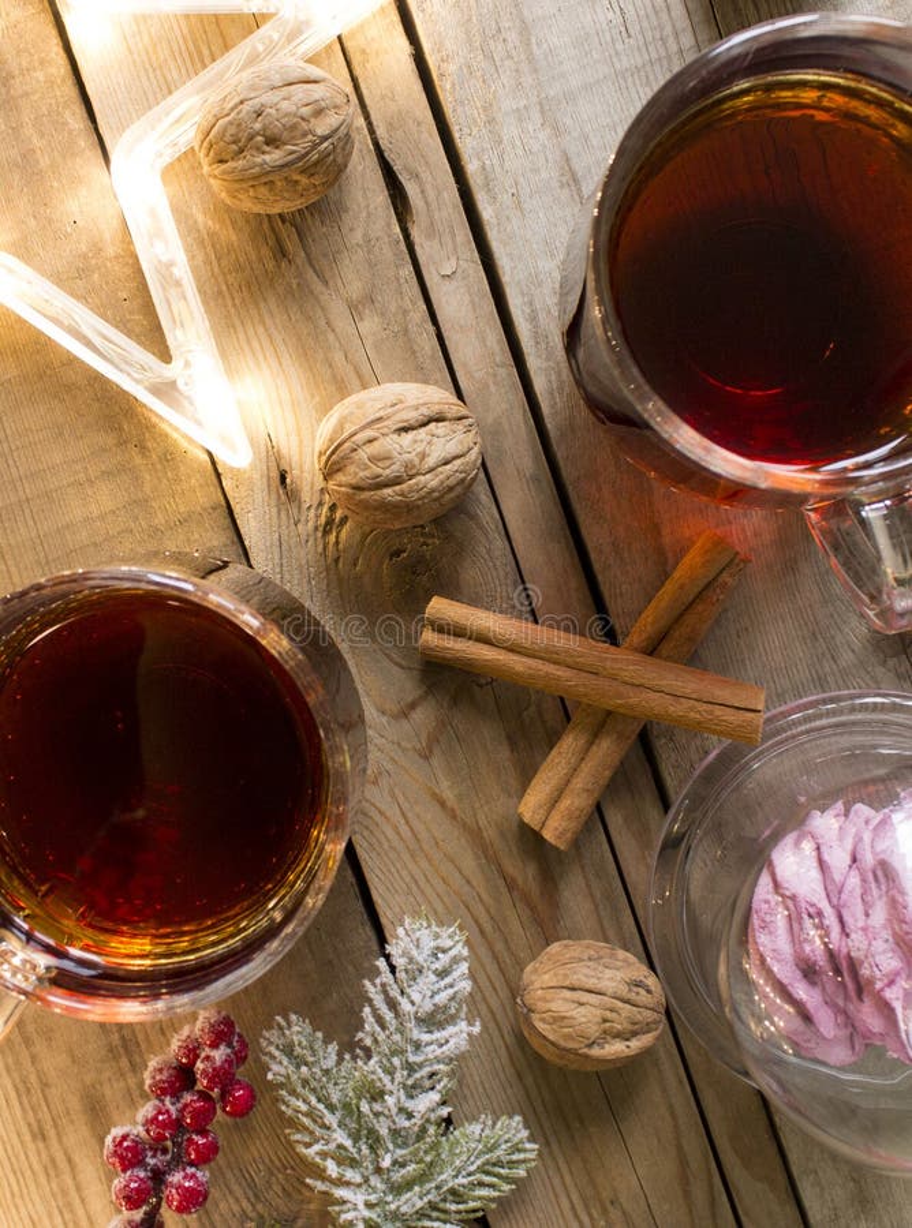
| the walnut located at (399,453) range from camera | 16.1 inches. |
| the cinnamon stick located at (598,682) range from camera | 16.7 inches. |
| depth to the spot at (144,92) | 16.8 inches. |
